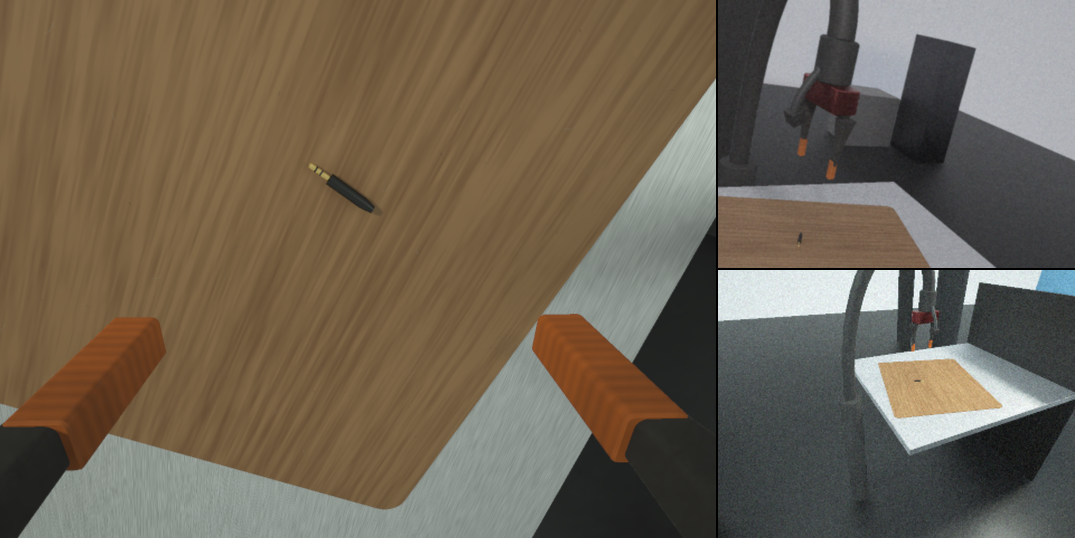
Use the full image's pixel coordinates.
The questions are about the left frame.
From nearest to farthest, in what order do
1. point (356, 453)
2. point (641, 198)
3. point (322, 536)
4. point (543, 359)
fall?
point (543, 359), point (641, 198), point (356, 453), point (322, 536)

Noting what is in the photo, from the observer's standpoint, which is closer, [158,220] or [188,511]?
[158,220]

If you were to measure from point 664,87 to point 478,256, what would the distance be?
0.14 m

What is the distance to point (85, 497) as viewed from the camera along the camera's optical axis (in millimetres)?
331

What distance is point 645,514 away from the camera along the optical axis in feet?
4.36

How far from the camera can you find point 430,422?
31.4 centimetres

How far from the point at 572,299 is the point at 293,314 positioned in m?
0.20

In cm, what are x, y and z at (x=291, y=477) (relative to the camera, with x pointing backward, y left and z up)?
(-33.1, 5.5, -17.3)

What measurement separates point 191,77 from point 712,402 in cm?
152.1

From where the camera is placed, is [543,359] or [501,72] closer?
[543,359]

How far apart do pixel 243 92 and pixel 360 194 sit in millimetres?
83

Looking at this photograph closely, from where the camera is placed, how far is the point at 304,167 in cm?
23.1

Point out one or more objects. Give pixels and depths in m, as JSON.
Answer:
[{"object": "plug", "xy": [344, 189], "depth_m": 0.230}]

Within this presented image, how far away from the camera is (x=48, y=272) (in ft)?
0.82

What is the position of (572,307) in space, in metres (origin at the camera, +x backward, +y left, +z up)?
(-0.281, -0.152, -0.027)

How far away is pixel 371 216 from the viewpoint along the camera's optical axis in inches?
9.64

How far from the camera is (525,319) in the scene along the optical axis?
0.28 m

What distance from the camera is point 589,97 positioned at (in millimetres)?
223
